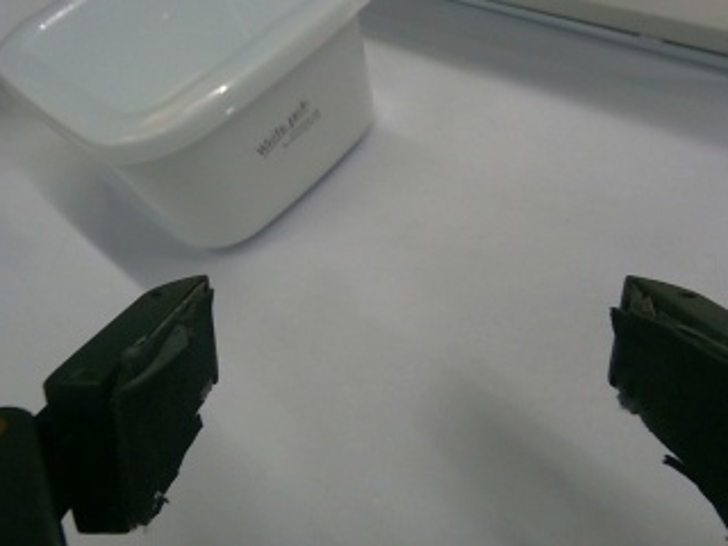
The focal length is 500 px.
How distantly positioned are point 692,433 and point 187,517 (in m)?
0.131

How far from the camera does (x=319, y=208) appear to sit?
19.9cm

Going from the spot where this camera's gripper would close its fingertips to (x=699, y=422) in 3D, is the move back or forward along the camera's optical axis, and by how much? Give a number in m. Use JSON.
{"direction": "back", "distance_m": 0.040}

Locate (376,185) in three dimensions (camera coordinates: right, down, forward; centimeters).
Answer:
(0.5, -3.5, 20.0)

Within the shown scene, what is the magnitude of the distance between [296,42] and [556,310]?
116 mm

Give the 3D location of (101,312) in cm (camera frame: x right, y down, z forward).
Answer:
(-10.2, 1.6, 19.2)

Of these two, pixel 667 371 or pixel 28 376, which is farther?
pixel 28 376

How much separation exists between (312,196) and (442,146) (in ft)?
0.188

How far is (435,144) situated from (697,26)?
11.1 cm

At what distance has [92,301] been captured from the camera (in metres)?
0.197

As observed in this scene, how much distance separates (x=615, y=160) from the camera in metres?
0.182

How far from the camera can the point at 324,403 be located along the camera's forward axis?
15.3cm

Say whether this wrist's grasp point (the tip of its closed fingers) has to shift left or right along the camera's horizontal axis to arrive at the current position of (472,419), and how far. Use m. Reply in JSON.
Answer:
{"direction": "right", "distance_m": 0.021}

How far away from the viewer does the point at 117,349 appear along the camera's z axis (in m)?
0.069

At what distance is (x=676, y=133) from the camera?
0.601ft

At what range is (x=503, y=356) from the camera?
15.0 cm

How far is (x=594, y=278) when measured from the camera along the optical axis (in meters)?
0.157

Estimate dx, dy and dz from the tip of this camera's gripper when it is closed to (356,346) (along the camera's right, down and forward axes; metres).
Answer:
(-0.013, 0.016, 0.050)

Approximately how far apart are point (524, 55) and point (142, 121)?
0.557 ft

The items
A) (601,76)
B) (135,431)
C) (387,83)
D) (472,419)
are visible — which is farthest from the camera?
(387,83)

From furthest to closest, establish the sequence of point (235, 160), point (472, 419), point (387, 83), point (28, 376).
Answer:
point (387, 83) → point (28, 376) → point (235, 160) → point (472, 419)

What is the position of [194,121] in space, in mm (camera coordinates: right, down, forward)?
(-49, -43, 142)

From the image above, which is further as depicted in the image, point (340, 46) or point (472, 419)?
point (340, 46)

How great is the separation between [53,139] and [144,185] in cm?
15.0

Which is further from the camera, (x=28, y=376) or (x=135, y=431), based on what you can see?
(x=28, y=376)

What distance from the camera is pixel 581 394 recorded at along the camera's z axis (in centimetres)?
13.9

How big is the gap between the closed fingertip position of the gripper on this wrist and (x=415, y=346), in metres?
0.048
